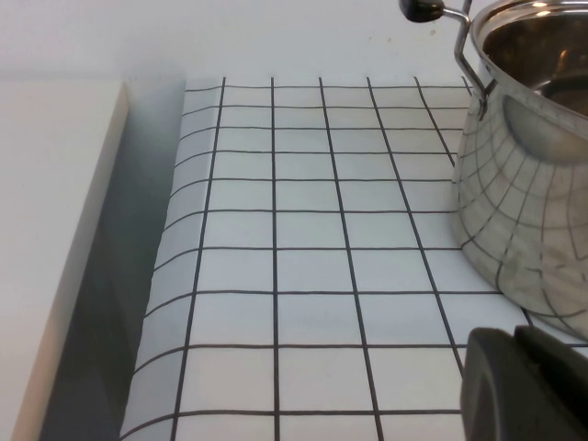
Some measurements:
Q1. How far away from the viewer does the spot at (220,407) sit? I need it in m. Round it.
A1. Estimated at 0.29m.

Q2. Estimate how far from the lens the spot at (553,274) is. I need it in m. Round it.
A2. About 0.31m from the camera.

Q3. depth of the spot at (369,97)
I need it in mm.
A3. Estimated at 552mm.

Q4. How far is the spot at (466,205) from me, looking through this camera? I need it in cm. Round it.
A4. 35cm from the camera.

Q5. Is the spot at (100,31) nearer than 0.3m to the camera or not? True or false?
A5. false

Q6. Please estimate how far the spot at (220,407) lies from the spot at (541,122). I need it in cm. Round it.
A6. Approximately 22cm.

